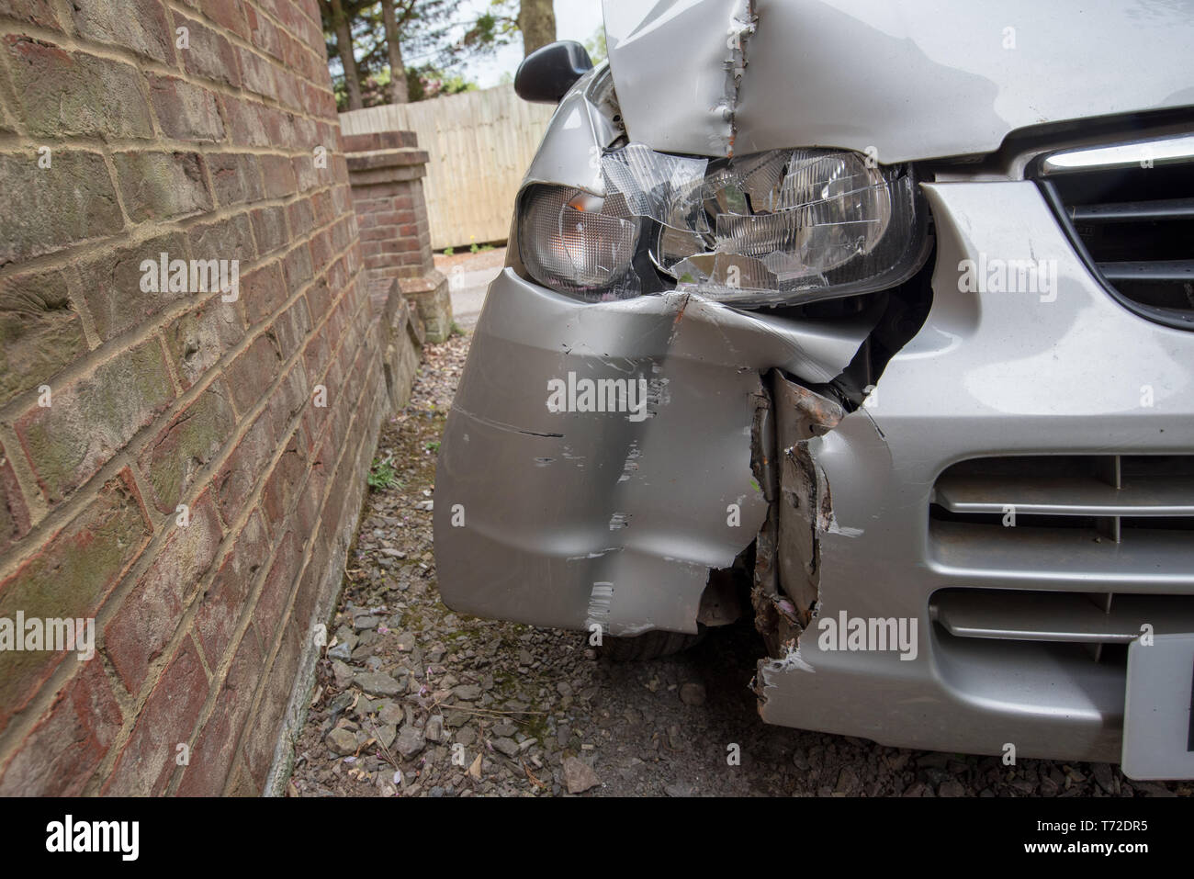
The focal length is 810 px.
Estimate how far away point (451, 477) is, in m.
1.108
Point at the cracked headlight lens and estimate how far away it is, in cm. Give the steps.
Pixel: (727, 226)
Endpoints: (520, 233), (924, 222)
Size in pixels = √((924 − 520)² + (233 − 222)²) = 404 px
Real size ≈ 48.2 cm
Distance from the camera = focal length × real size / size in pixels = 810 × 48.2 / 404 = 96.6 cm
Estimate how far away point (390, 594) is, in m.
1.564
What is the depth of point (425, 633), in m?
1.463
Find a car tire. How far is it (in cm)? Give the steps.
Pixel: (647, 645)
Endpoints: (597, 652), (704, 636)
Size in pixels = √((704 − 597)² + (652 − 636)²) = 108 px
Real size ≈ 17.0 cm
Distance from the camera = focal length × real size / size in pixels = 810 × 17.0 / 108 = 127.5 cm
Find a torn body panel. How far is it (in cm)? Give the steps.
Pixel: (610, 469)
Endpoints: (445, 595), (872, 319)
Size in pixels = √((872 − 445)² + (595 − 319)²) = 508 px
Real size ≈ 63.5 cm
Distance from the camera = focal length × real size / size in pixels = 810 × 63.5 / 508 = 101.2 cm
